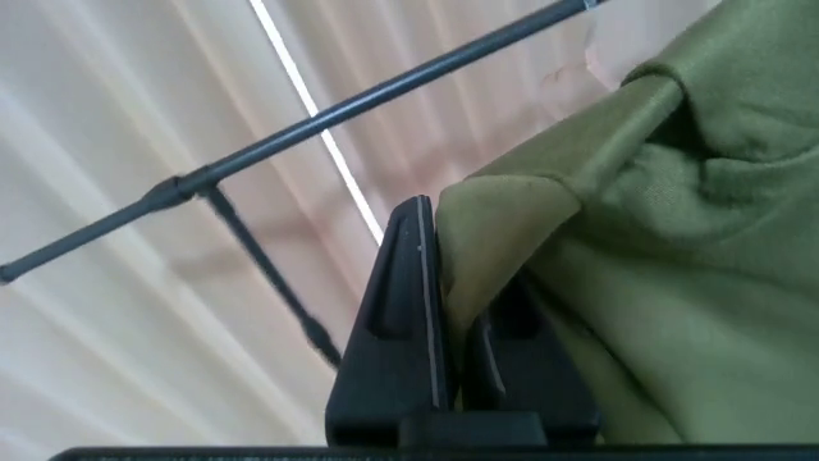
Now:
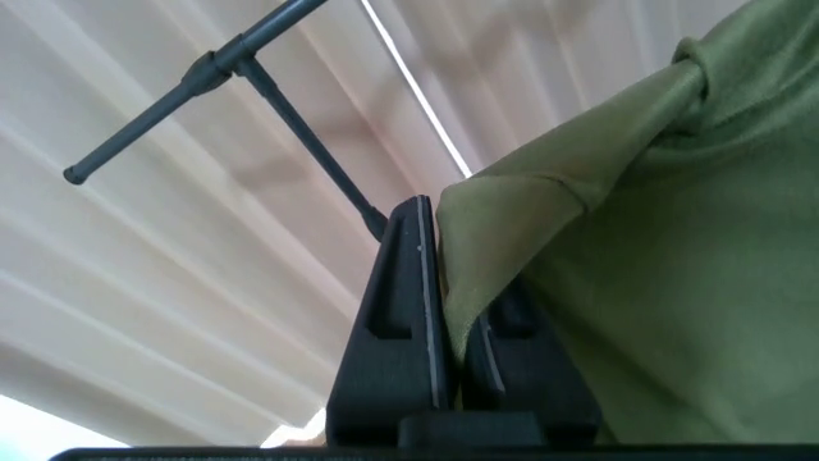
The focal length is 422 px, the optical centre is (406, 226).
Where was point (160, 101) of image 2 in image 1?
[119, 212]
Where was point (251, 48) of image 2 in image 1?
[214, 178]
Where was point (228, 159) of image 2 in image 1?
[168, 250]
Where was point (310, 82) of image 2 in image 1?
[261, 186]
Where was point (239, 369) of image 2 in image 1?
out of view
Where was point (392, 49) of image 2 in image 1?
[340, 166]
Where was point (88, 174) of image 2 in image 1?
[20, 273]
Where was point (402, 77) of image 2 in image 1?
[347, 189]
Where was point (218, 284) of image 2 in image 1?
[135, 374]
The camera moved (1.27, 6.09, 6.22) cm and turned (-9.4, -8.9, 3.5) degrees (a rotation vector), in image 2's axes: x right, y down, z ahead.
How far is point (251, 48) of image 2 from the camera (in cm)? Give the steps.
Match in image 1: (214, 178)
Lens distortion: small
Corrected for the turn = (214, 178) rotated by (9.4, 8.9, -3.5) degrees = (280, 120)
Disparity in y = 120 - 48 = 72 px
Pixels from centre = 120 - 226 = -106 px
Depth = (focal length · move down - pixels from centre · move ahead) / disparity = (422 · 6.09 - (-106) · 6.22) / 72 = (2569.98 - (-659.32)) / 72 = 3229.3 / 72 = 44.9 cm
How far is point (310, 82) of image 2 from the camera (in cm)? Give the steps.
Match in image 1: (261, 186)
Lens distortion: small
Corrected for the turn = (261, 186) rotated by (9.4, 8.9, -3.5) degrees = (324, 124)
Disparity in y = 124 - 82 = 42 px
Pixels from centre = 124 - 226 = -102 px
Depth = (focal length · move down - pixels from centre · move ahead) / disparity = (422 · 6.09 - (-102) · 6.22) / 42 = (2569.98 - (-634.44)) / 42 = 3204.42 / 42 = 76.3 cm
